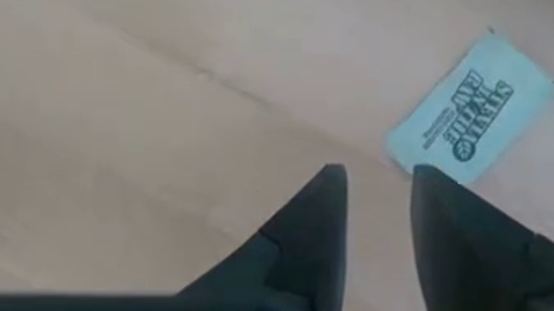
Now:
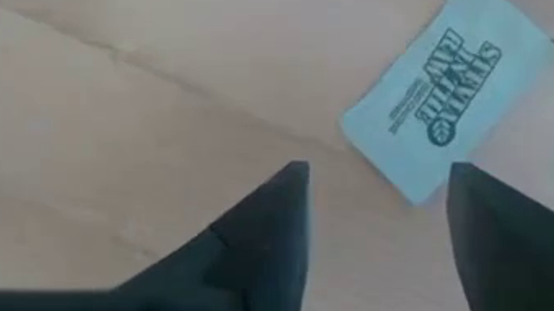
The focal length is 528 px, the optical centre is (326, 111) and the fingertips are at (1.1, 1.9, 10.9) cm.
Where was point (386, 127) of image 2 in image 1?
[421, 144]
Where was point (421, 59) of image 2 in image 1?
[449, 92]
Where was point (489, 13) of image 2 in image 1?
[504, 59]
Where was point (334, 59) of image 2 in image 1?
[381, 89]
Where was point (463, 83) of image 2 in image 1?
[482, 113]
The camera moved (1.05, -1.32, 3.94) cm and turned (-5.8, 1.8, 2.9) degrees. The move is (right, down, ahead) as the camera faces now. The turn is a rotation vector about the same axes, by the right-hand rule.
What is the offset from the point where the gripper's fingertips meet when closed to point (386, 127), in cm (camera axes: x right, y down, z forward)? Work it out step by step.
In image 1: (421, 144)
Lens distortion: small
With the camera's turn undone = (421, 144) rotated by (5.8, -1.8, -2.9) degrees = (404, 86)
Disparity in y = 86 - 127 = -41 px
Pixels from centre = 86 - 111 = -25 px
Depth = (focal length × move down - pixels from centre × move ahead) / disparity = (528 × (-1.32) - (-25) × 3.94) / (-41) = (-696.96 - (-98.5)) / (-41) = -598.46 / (-41) = 14.6 cm
Right of the camera = (x - centre x) × depth / focal length = (386 - 326) × 14.6 / 528 = 1.7 cm
Down from the camera = (y - centre y) × depth / focal length = (127 - 111) × 14.6 / 528 = 0.4 cm
From the fingertips = (right, down, depth) - fingertips = (1.7, 0.4, 14.6) - (1.1, 1.9, 10.9) = (0.6, -1.5, 3.7) cm
Is that point where the fingertips would close? no
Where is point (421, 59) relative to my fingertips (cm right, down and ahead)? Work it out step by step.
In image 1: (449, 92)
Lens distortion: small
With the camera's turn undone = (449, 92) rotated by (5.8, -1.8, -2.9) degrees = (430, 33)
Disparity in y = 33 - 59 = -26 px
Pixels from centre = 33 - 111 = -78 px
Depth = (focal length × move down - pixels from centre × move ahead) / disparity = (528 × (-1.32) - (-78) × 3.94) / (-26) = (-696.96 - (-307.32)) / (-26) = -389.64 / (-26) = 15.0 cm
Right of the camera = (x - centre x) × depth / focal length = (421 - 326) × 15.0 / 528 = 2.7 cm
Down from the camera = (y - centre y) × depth / focal length = (59 - 111) × 15.0 / 528 = -1.5 cm
From the fingertips = (right, down, depth) - fingertips = (2.7, -1.5, 15.0) - (1.1, 1.9, 10.9) = (1.6, -3.4, 4.1) cm
Is that point where the fingertips would close? no
